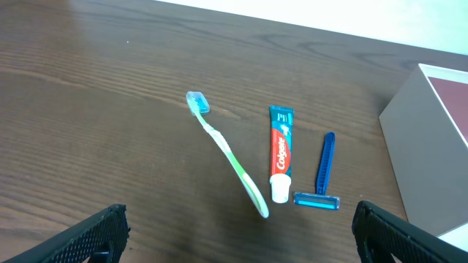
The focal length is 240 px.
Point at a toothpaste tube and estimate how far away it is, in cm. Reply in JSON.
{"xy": [281, 113], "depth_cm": 31.8}
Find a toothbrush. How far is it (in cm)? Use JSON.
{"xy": [197, 102], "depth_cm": 31.8}
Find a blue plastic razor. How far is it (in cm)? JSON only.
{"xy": [316, 200], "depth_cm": 24.2}
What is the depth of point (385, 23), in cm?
52.6
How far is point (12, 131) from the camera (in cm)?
27.0
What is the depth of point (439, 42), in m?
0.536
